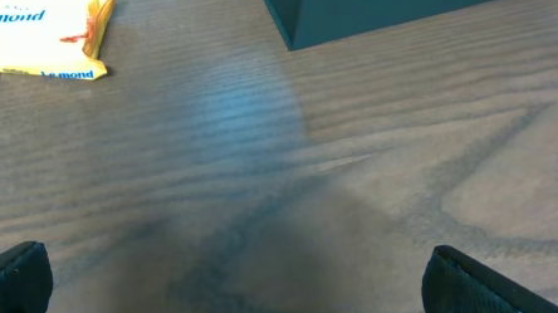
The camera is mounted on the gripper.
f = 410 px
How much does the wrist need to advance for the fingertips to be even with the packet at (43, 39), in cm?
about 14.1 cm

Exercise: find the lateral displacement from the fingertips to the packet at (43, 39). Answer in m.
0.100 m left

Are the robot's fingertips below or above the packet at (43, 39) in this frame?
below

